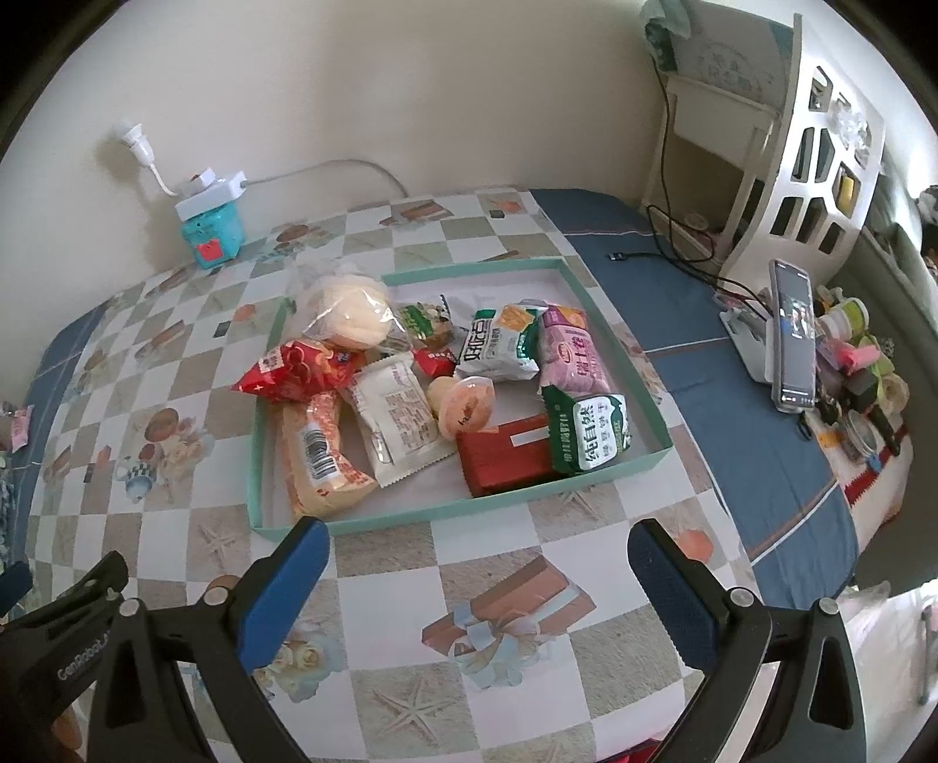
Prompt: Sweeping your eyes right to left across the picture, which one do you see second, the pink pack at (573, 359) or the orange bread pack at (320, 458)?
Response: the orange bread pack

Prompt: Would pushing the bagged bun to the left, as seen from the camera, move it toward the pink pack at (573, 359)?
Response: no

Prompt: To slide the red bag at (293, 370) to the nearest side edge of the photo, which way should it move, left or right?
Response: left

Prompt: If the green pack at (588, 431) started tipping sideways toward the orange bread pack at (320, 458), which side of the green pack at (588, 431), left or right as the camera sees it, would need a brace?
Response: left

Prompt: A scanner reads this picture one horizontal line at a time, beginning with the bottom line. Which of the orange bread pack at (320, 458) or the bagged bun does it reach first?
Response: the orange bread pack

